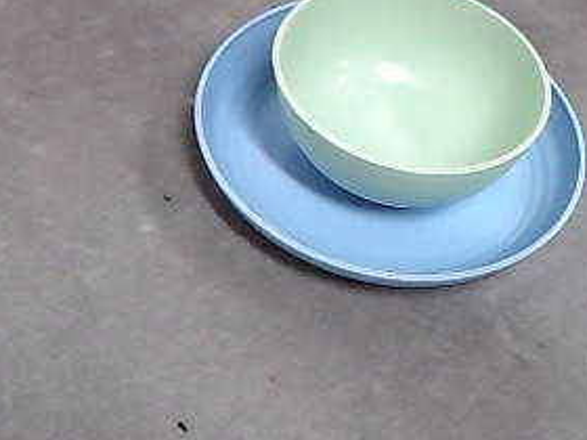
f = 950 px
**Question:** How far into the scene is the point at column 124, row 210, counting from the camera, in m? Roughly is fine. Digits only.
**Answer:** 0.46

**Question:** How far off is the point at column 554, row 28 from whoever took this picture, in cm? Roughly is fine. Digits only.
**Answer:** 58

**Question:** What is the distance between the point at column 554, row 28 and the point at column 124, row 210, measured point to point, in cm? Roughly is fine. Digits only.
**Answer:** 29

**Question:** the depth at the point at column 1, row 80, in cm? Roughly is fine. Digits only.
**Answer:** 51

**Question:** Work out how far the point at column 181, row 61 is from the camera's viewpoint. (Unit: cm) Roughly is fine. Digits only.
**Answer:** 53

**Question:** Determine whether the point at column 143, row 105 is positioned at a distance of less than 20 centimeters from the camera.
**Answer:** Nope

